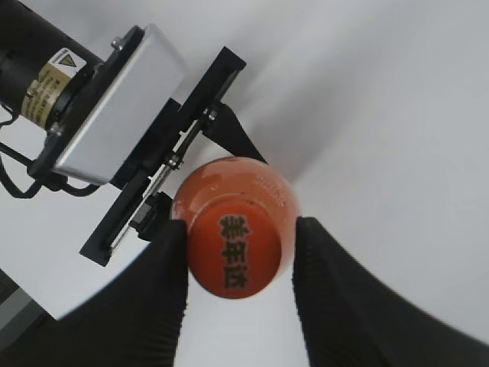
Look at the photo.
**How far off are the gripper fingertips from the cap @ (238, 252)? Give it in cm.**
0.6

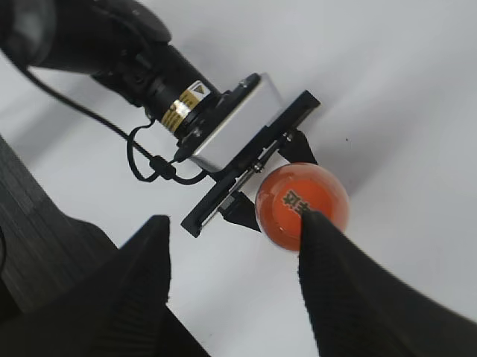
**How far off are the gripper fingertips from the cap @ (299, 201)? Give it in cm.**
6.9

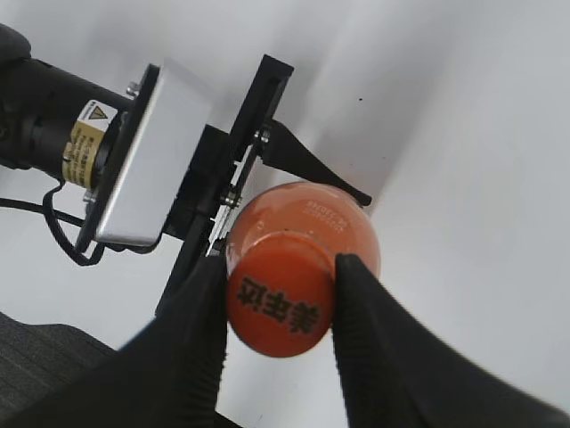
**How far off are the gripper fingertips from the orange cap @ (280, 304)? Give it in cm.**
1.1

